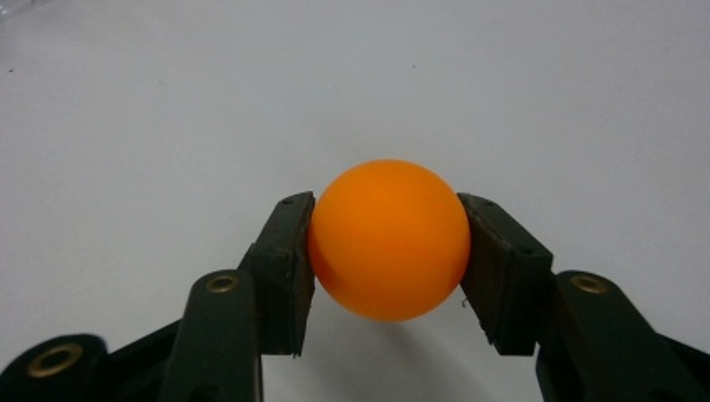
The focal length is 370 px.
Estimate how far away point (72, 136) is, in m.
0.173
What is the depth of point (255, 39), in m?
0.202
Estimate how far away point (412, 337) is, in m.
0.137
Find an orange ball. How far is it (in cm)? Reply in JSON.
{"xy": [387, 230], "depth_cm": 6.7}
